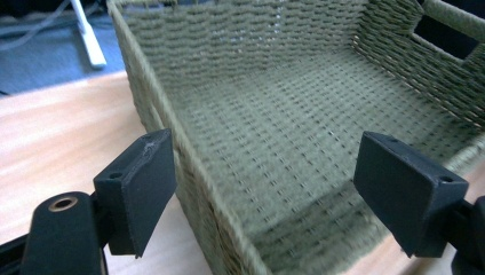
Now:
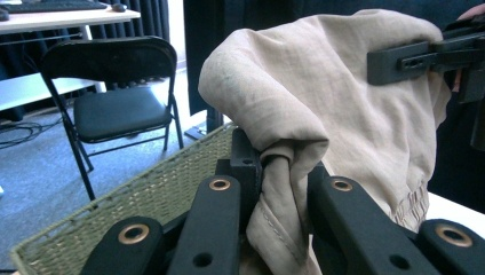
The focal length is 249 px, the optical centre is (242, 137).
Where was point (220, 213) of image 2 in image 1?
on the gripper
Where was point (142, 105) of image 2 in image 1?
out of view
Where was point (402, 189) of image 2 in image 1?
out of view
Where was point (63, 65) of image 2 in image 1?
out of view
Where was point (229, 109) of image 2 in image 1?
out of view
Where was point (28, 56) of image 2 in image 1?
out of view
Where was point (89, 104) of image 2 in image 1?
out of view
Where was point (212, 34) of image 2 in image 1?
out of view
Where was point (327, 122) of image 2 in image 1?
out of view
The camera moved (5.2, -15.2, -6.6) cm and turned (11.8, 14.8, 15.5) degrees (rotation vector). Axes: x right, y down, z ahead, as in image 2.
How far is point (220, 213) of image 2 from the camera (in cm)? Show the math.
Match in image 1: it moves with the camera, so can't triangulate
Depth ~ 6.4 cm
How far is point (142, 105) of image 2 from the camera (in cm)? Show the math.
Match in image 1: out of view, so can't triangulate
Depth ~ 112.2 cm
